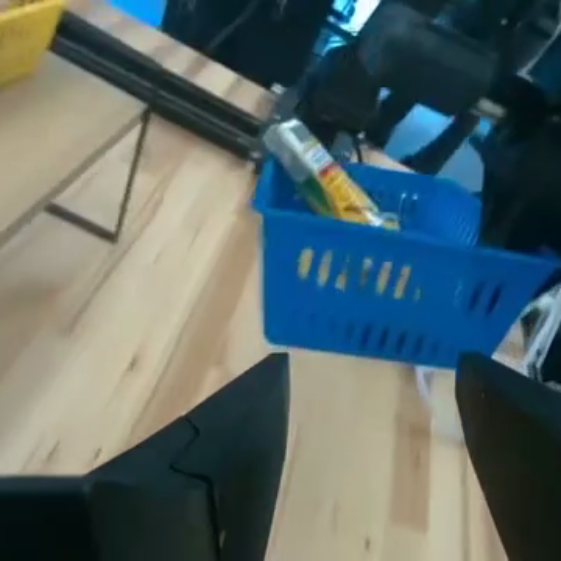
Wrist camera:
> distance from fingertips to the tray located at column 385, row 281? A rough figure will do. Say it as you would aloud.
Three inches.
